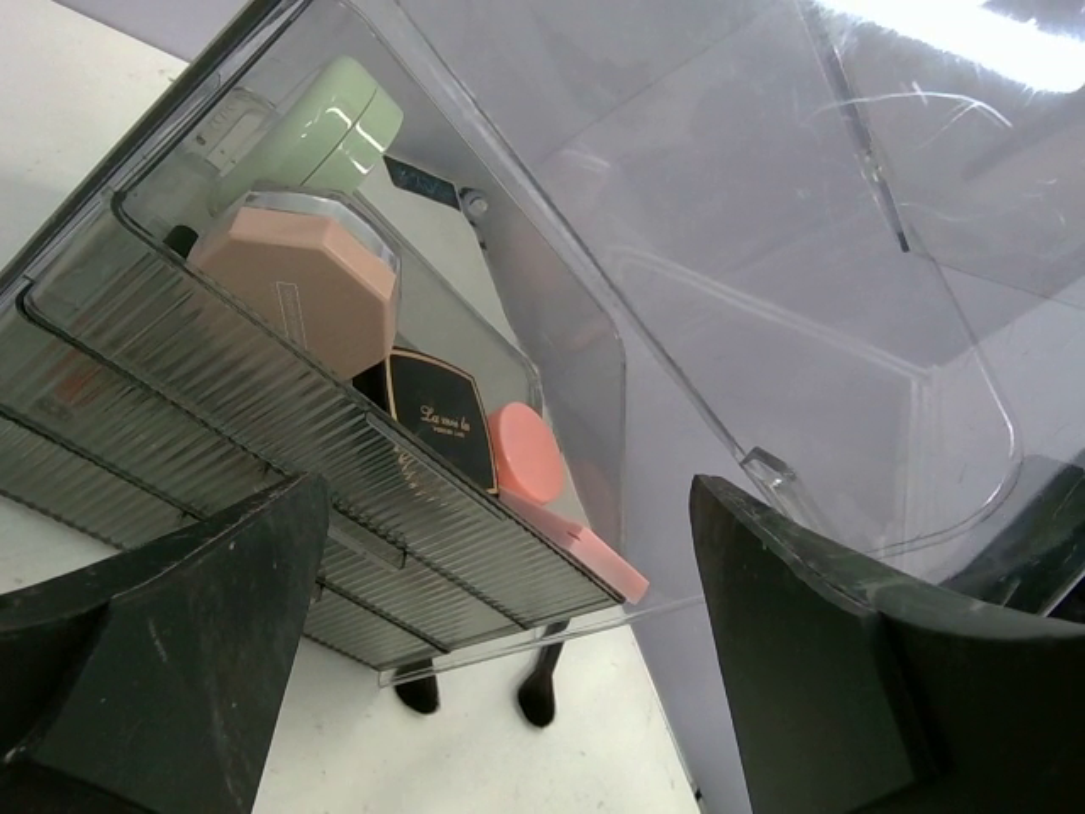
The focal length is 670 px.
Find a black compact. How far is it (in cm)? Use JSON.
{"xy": [438, 421], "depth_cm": 28.3}
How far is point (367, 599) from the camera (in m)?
0.304
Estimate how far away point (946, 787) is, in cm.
6.2
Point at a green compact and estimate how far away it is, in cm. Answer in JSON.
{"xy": [333, 119], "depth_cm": 20.9}
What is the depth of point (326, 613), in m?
0.314
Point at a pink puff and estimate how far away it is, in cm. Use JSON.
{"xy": [295, 278], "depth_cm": 19.9}
